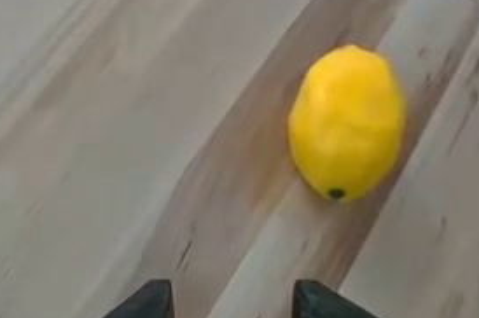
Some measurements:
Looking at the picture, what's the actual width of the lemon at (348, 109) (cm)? I'd estimate 5 centimetres.
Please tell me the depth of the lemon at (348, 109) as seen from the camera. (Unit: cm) The lemon at (348, 109) sits about 23 centimetres away.
